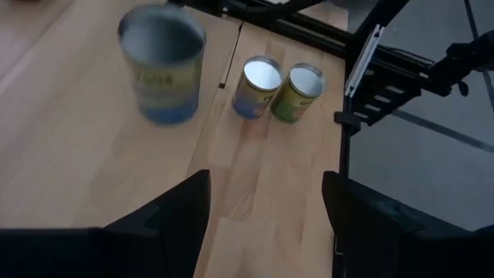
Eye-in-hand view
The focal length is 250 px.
Measured point to point, the blue-grey-topped can at (162, 35) and the small can at (259, 82) are 8 inches apart.
The maximum extent of the small can at (259, 82) is roughly 4 inches.
Out of the blue-grey-topped can at (162, 35) and the small can at (259, 82), closest to the camera is the blue-grey-topped can.
